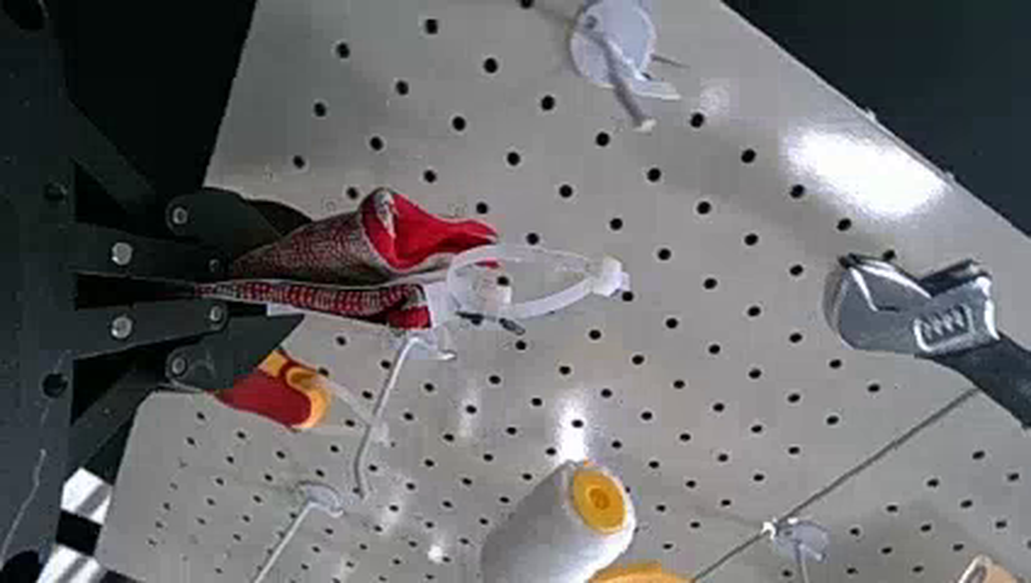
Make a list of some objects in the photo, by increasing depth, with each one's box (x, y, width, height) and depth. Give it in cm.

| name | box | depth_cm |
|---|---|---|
| adjustable wrench | [824, 255, 207, 173] | 16.1 |
| white thread spool | [481, 462, 154, 121] | 20.2 |
| white pegboard | [100, 0, 931, 581] | 29.3 |
| metal pegboard hook | [764, 517, 65, 66] | 34.3 |

